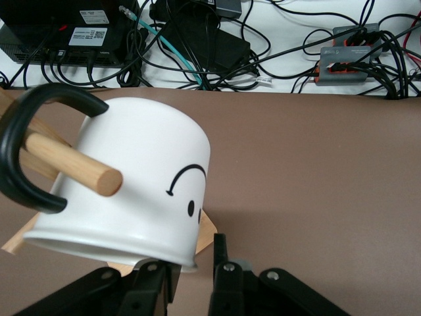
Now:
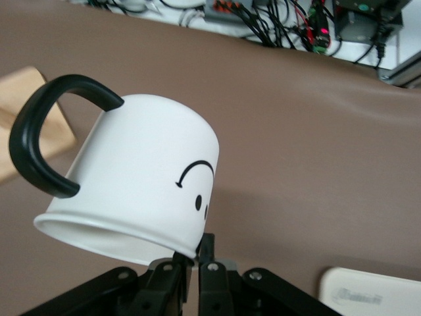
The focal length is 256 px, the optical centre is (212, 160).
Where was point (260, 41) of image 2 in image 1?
[383, 94]
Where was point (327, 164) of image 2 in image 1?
out of view
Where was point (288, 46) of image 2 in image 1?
[414, 94]
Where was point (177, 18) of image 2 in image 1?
[288, 86]
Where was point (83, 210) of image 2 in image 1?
moved
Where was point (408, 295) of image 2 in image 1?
out of view
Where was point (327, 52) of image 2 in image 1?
out of view
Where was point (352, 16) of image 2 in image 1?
out of view
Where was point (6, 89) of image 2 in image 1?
hidden
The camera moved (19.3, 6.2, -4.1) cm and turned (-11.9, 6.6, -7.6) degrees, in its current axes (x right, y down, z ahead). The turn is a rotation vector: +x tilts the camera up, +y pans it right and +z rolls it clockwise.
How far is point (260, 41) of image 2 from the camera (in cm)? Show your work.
Match in image 1: (383, 94)
Lens distortion: small
With the camera's turn undone = (383, 94) rotated by (11.9, -6.6, 7.6) degrees = (363, 63)
Parallax in x = 363 - 260 = 103 px
Pixels from centre = 363 - 212 = 151 px
Depth = (focal length · move right - pixels from centre · move ahead) / parallax = (256 · 19.3 - 151 · (-4.1)) / 103 = (4940.8 - (-619.1)) / 103 = 5559.9 / 103 = 54.0 cm
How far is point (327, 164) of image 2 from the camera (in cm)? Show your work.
Match in image 1: out of view, so can't triangulate
Depth ≈ 49.3 cm
